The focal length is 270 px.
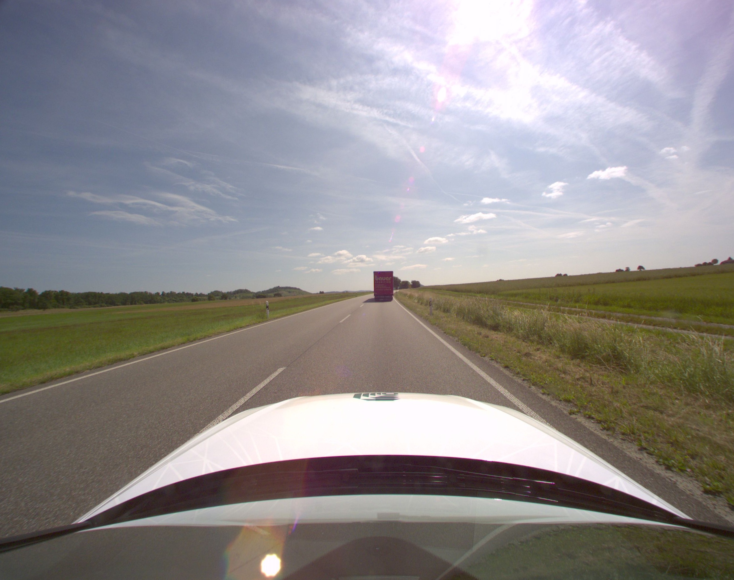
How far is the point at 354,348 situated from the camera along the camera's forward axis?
720 cm

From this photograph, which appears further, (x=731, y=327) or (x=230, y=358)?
(x=731, y=327)

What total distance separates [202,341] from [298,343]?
11.3ft

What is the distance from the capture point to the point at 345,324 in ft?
40.2

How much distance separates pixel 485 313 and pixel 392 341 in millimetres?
5082

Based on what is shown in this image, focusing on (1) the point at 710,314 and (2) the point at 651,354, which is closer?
(2) the point at 651,354

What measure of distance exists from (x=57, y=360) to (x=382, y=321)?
11.8 meters

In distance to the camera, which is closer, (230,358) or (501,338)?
(230,358)

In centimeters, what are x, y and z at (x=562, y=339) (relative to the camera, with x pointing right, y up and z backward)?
(453, -121, -654)

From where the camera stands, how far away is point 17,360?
419 inches

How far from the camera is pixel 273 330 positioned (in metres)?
10.9

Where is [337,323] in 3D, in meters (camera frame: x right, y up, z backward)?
(-1.58, -1.61, -12.67)

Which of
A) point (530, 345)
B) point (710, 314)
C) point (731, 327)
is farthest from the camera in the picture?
point (710, 314)

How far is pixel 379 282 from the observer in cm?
3514

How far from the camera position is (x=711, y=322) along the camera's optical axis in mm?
9372

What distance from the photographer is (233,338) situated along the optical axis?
9.42m

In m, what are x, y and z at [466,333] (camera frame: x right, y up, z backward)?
(3.14, -1.47, -9.13)

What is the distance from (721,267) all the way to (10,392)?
55.3 metres

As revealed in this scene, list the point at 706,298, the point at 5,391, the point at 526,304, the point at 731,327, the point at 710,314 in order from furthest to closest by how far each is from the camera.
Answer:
the point at 526,304 → the point at 706,298 → the point at 710,314 → the point at 731,327 → the point at 5,391

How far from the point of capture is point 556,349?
637 cm

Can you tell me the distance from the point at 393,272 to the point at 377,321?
71.6 ft

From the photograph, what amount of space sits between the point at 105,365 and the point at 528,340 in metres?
10.3

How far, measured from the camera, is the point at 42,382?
5.13 metres
